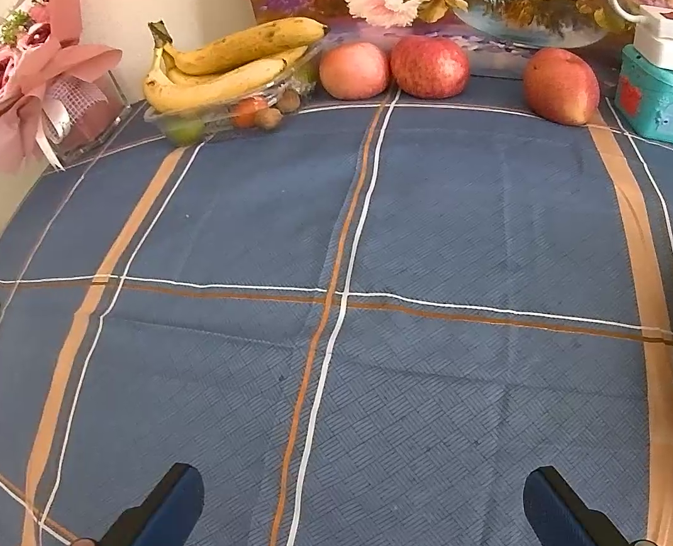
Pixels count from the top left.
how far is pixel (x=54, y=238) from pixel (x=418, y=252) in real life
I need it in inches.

17.1

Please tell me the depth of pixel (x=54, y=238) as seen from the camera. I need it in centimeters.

39.4

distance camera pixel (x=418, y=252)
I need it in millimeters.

249

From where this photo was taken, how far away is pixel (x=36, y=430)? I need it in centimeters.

23.6

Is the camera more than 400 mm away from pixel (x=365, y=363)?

no

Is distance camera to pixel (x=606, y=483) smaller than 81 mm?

no

